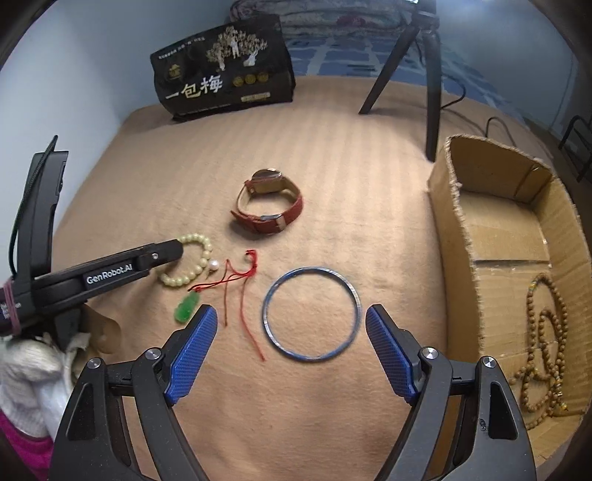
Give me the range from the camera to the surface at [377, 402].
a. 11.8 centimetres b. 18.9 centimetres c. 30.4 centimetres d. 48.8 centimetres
a
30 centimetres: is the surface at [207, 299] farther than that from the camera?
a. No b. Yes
a
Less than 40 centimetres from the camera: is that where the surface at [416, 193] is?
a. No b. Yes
b
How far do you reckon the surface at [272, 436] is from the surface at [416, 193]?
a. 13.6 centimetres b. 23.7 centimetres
b
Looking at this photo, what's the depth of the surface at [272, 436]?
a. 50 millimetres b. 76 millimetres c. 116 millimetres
c
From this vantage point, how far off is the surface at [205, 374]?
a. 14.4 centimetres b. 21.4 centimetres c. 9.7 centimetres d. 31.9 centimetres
a
